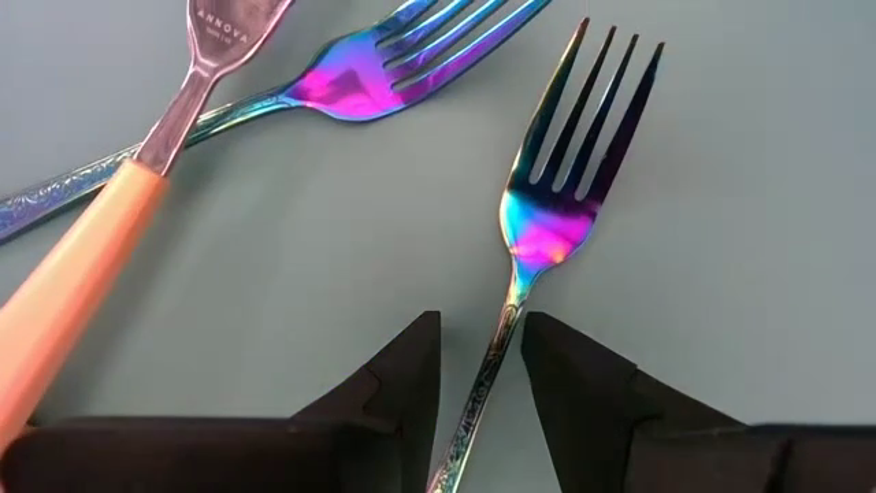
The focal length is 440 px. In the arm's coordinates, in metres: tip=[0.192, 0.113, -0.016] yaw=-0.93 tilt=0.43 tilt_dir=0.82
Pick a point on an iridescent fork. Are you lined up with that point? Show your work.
Iridescent fork: pixel (556, 192)
Spot straight below the gripper: (482, 327)
Offset right in the image ~ 0.019 m
Offset up in the image ~ 0.033 m
Image right, in the arm's axes = (cos(yaw), sin(yaw)) = (cos(-0.93), sin(-0.93)) = (0.598, -0.802)
Image up, in the arm's axes = (-sin(yaw), cos(yaw)) = (0.802, 0.598)
Move = offset right * image right + offset up * image up = 0.019 * (0.598, -0.802) + 0.033 * (0.802, 0.598) = (0.038, 0.004) m
New position = tip + move = (0.192, 0.113) + (0.038, 0.004) = (0.230, 0.117) m
Distance to move = sqrt(0.038**2 + 0.004**2) = 0.038 m
Lined up (within 0.02 m)? 0.038 >= 0.02, so no
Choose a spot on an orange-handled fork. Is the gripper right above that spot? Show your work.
Orange-handled fork: pixel (96, 254)
Spot straight below the gripper: (482, 327)
Offset right in the image ~ -0.090 m
Offset up in the image ~ 0.017 m
Image right, in the arm's axes = (cos(yaw), sin(yaw)) = (cos(-0.93), sin(-0.93)) = (0.598, -0.802)
Image up, in the arm's axes = (-sin(yaw), cos(yaw)) = (0.802, 0.598)
Move = offset right * image right + offset up * image up = -0.090 * (0.598, -0.802) + 0.017 * (0.802, 0.598) = (-0.040, 0.082) m
New position = tip + move = (0.192, 0.113) + (-0.040, 0.082) = (0.152, 0.195) m
Distance to move = sqrt((-0.040)**2 + 0.082**2) = 0.091 m
Lined up (within 0.02 m)? 0.091 >= 0.02, so no
